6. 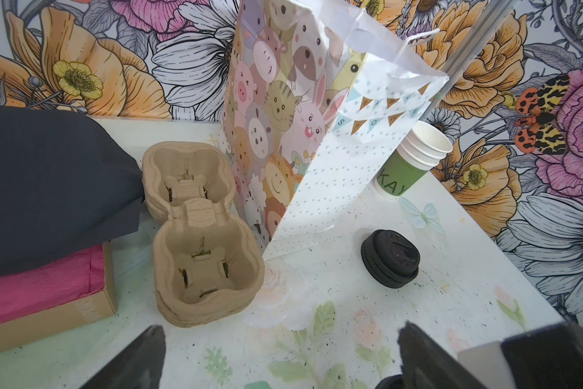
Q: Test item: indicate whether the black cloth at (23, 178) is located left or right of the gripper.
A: Left
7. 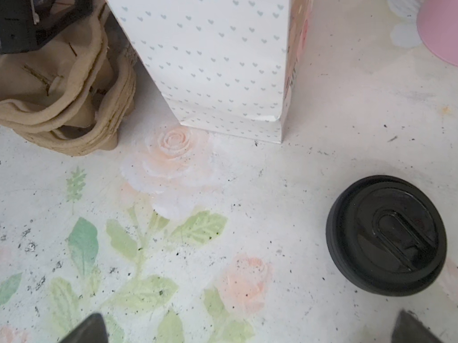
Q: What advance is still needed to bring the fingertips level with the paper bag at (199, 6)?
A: Roughly 122 mm
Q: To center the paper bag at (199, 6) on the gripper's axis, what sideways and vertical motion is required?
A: 25 mm to the left, 84 mm up
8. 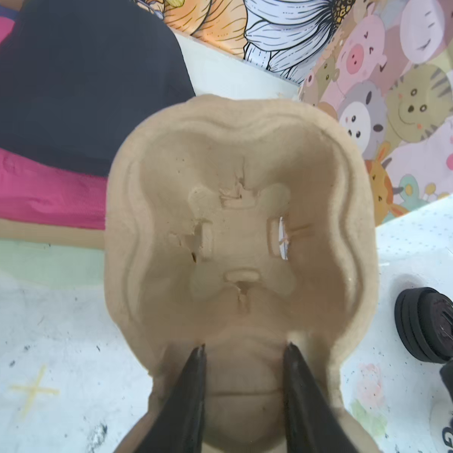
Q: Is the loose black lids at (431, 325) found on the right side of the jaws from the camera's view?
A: Yes
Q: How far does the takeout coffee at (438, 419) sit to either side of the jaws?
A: 246 mm to the right
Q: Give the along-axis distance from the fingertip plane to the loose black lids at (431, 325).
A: Roughly 162 mm
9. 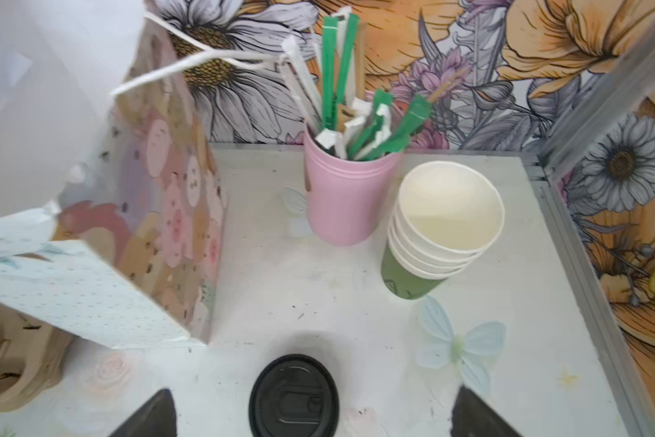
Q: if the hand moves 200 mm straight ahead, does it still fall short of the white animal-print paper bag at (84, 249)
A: No
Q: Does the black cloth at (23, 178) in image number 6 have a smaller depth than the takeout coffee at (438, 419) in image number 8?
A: Yes
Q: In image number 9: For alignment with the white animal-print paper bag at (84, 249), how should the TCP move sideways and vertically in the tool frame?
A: 114 mm to the left, 10 mm up
